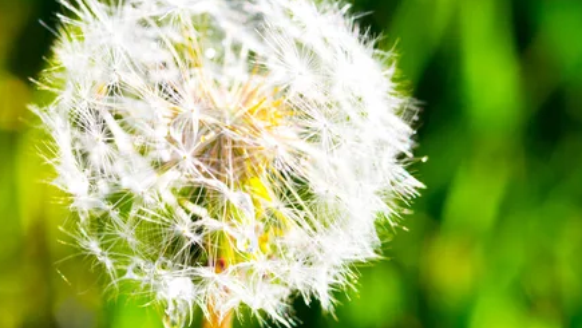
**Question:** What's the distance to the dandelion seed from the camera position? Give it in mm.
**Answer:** 139 mm

